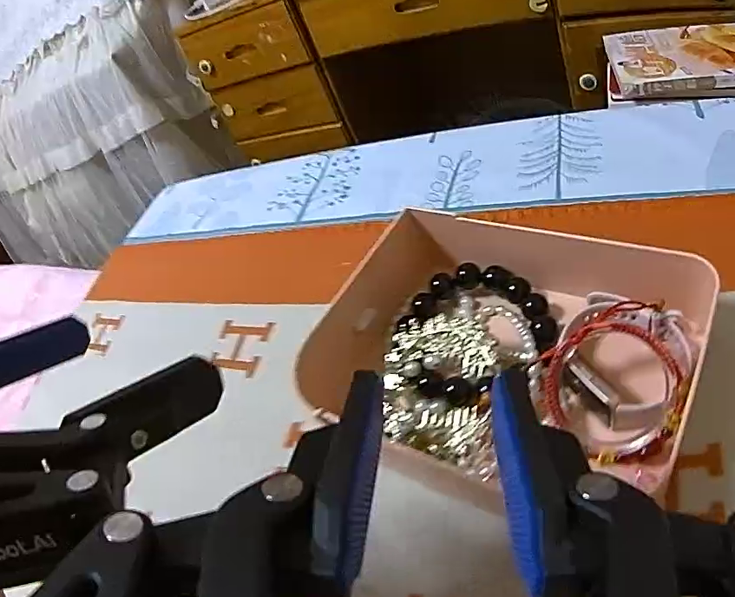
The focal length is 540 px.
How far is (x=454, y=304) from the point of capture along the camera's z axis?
296mm

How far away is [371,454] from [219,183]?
0.494 m

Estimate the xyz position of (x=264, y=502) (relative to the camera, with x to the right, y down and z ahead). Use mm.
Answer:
(-17, 32, 77)

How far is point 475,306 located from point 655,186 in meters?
0.147

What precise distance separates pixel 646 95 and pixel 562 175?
0.338 metres

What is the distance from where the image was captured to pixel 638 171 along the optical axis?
12.41 inches

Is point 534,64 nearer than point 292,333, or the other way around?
point 292,333

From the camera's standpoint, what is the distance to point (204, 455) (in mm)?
301

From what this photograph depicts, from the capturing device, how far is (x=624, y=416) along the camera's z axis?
20.0 centimetres

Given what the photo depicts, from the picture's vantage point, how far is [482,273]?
0.287 metres

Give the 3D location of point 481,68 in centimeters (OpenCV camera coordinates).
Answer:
(26.4, -55.0, 116.3)

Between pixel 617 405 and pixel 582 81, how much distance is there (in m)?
0.842

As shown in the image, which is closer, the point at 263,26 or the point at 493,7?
the point at 493,7

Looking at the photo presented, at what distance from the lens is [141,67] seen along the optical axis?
114.1 cm

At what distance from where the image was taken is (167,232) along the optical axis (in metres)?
0.511

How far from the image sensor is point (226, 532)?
0.070 meters

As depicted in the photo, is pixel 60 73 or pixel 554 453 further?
pixel 60 73

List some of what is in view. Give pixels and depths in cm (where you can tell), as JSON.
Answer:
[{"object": "pale-strapped watch", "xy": [608, 398], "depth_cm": 20.1}, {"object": "black bead bracelet", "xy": [495, 279]}, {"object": "red cord bracelet", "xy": [608, 336]}, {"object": "pink tray", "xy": [526, 246], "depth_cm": 26.2}]
